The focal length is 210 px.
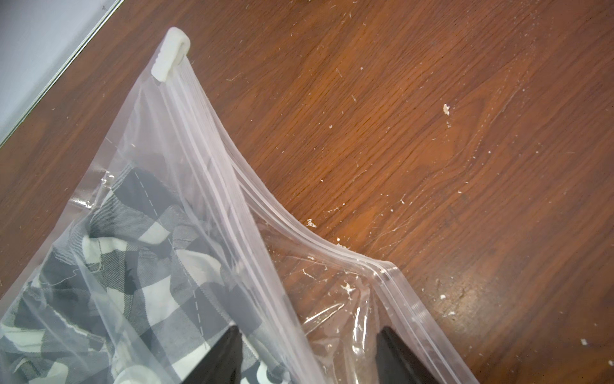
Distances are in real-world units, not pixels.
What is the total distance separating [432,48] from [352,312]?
246 mm

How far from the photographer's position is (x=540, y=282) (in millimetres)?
182

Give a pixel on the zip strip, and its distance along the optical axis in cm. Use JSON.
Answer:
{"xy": [299, 229], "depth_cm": 20.9}

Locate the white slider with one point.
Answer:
[169,54]

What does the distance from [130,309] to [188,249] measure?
3.12 inches

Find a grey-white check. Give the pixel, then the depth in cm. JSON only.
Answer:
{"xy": [109, 266], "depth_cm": 21.5}

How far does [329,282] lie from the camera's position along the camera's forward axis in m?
0.202

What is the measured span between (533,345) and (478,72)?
22.9 centimetres

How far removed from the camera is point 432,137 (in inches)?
7.92

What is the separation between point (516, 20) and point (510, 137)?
0.335ft

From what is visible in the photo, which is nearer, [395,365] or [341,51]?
[395,365]

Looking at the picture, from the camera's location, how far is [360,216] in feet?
0.671

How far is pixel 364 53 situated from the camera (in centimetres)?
21.5

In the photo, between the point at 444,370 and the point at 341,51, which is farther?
the point at 341,51

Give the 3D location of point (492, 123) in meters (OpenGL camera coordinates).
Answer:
(0.169, 0.070, -0.195)

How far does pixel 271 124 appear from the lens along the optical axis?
222 millimetres

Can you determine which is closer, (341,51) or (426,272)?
(426,272)

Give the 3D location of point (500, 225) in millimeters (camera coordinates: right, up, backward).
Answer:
(170, -17, -189)

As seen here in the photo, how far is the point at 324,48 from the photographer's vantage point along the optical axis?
8.68 inches

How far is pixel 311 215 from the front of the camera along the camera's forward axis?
210 mm
